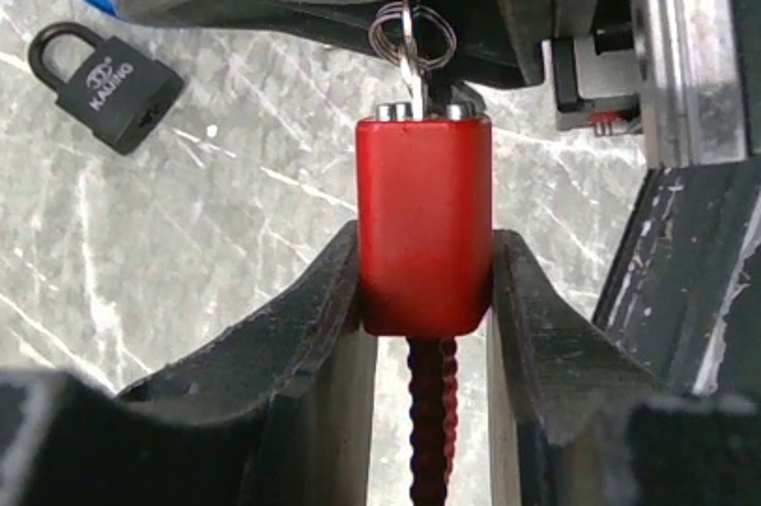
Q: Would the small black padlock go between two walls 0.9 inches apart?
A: no
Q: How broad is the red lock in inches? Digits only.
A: 0.7
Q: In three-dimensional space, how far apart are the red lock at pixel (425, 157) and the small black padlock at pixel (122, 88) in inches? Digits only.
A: 15.9
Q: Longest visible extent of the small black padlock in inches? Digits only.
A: 3.7
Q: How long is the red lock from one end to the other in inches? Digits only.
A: 1.2
